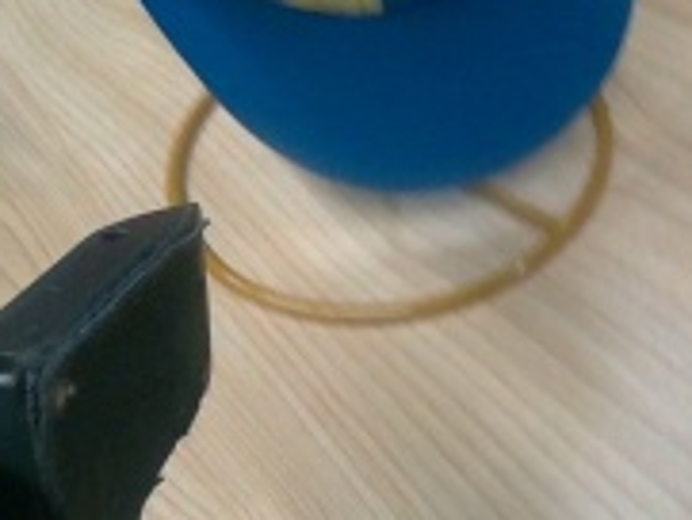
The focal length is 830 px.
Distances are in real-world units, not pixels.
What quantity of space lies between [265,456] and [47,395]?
0.17 metres

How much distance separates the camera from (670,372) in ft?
0.74

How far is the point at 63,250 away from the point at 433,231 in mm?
127

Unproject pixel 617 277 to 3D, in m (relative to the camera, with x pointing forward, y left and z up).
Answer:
(0.249, -0.084, -0.005)

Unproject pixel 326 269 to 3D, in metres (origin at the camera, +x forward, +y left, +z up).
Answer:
(0.271, 0.005, -0.003)

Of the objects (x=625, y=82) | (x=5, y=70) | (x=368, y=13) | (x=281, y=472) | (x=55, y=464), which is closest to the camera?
(x=55, y=464)

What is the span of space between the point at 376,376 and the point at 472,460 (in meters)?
0.04

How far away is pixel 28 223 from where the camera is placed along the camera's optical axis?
0.31 meters

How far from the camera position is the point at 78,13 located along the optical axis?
0.39 m

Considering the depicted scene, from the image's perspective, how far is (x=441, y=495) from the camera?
0.22 m

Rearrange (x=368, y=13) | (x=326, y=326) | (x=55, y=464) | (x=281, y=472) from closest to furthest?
(x=55, y=464) → (x=368, y=13) → (x=281, y=472) → (x=326, y=326)

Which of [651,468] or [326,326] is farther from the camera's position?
[326,326]

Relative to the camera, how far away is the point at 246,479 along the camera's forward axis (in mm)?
231

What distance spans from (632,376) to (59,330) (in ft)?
0.62

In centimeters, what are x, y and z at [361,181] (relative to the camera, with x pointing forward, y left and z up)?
(25.3, -0.5, 2.4)

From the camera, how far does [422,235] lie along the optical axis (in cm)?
27.3

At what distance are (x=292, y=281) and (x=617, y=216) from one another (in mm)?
107

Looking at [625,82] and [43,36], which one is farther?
[43,36]

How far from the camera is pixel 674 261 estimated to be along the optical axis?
9.78 inches

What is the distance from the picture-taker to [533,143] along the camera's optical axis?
248 millimetres

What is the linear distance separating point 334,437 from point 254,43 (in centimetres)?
10.8

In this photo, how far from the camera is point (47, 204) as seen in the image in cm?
31.4

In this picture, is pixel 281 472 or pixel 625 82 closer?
pixel 281 472
